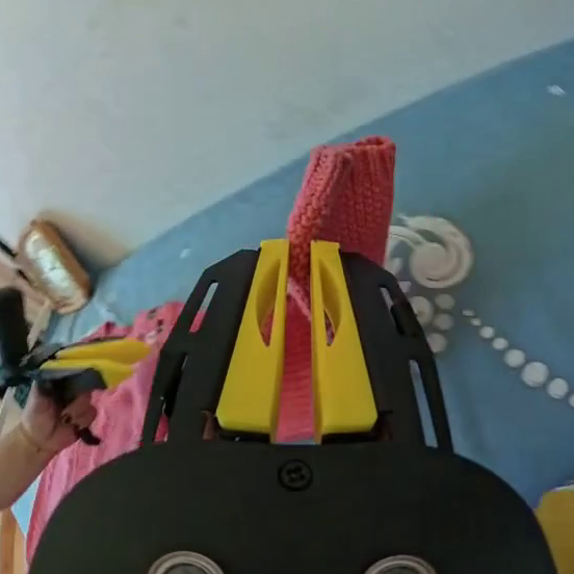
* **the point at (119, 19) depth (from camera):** 12.6 in
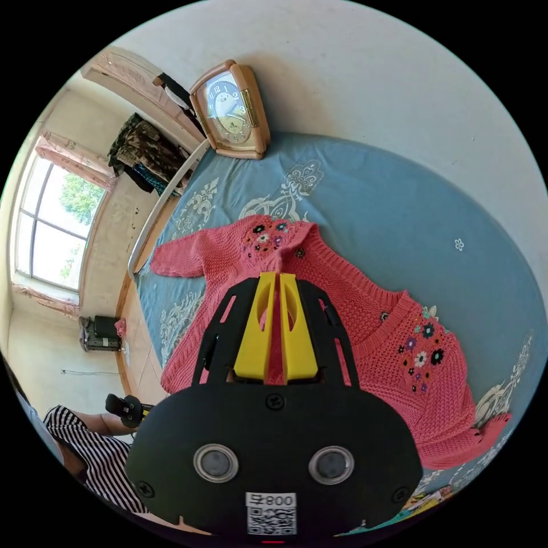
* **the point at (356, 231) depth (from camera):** 11.2 in
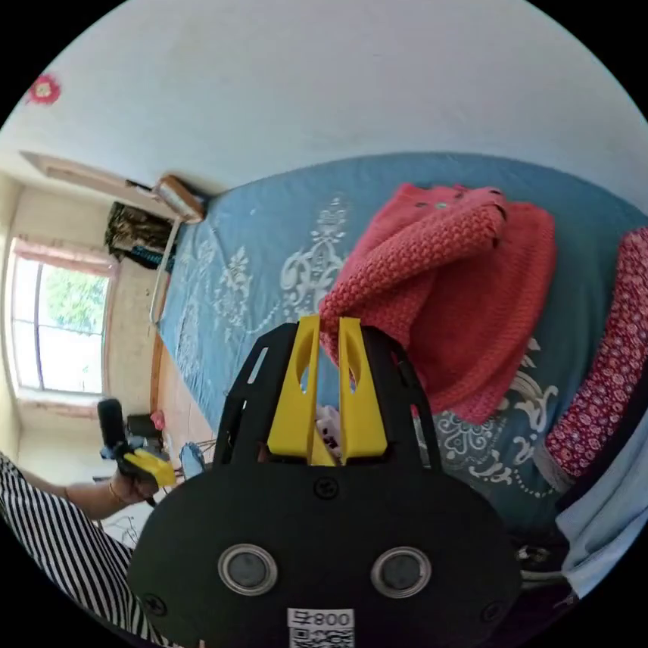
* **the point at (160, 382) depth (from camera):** 126.8 in
